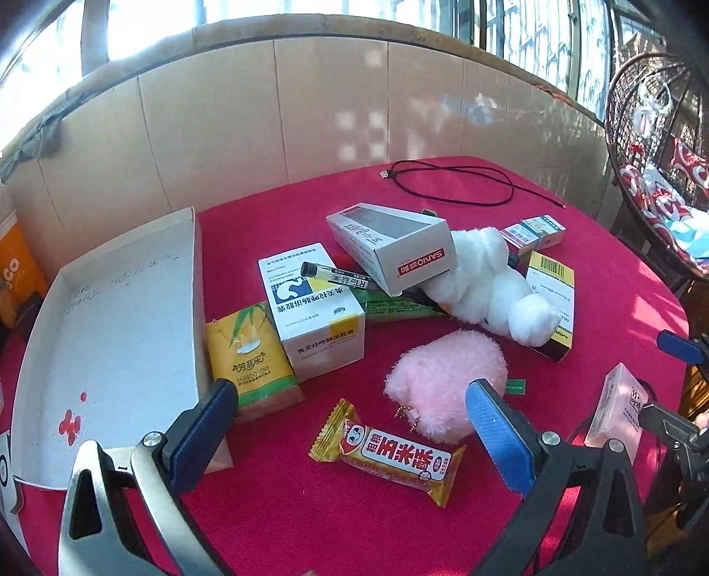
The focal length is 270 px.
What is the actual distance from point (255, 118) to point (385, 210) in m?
0.282

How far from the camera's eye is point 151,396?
0.531 feet

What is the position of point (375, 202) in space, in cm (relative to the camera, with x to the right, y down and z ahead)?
(3.2, -13.3, 35.6)

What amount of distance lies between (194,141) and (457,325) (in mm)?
405

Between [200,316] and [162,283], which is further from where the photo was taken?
[162,283]

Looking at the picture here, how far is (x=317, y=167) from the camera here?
42.3 cm

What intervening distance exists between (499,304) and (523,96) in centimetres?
79.0

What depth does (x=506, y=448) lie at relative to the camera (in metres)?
0.070

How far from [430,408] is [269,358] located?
3.84 inches

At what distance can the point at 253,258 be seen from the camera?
27.8 centimetres

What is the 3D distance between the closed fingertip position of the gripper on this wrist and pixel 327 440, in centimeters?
4.6

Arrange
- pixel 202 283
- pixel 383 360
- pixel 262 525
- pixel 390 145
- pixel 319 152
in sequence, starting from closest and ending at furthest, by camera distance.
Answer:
1. pixel 262 525
2. pixel 383 360
3. pixel 202 283
4. pixel 319 152
5. pixel 390 145

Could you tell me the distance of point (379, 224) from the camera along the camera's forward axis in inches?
6.70

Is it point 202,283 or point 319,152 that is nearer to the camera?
point 202,283

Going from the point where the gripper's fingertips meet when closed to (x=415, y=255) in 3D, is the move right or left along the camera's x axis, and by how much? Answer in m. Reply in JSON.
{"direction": "right", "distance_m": 0.032}

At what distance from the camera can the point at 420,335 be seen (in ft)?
0.668

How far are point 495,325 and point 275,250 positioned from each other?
0.229 metres

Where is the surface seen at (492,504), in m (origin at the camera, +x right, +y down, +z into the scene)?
(0.084, 0.122, 0.112)

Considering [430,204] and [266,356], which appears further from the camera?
[430,204]

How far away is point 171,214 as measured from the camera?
0.929 ft

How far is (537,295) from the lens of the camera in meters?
0.128

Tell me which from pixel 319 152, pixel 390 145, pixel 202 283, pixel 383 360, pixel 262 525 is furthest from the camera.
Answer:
pixel 390 145

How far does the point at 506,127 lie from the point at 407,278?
0.737 meters

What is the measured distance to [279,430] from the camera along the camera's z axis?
6.09 inches

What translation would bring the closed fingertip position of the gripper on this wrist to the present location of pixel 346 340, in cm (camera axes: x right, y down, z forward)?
(-0.3, -0.9, 3.8)

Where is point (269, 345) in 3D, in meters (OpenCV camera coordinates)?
(-0.052, 0.029, 0.166)

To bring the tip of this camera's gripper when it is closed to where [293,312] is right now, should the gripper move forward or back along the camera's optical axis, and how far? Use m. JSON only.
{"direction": "forward", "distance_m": 0.026}
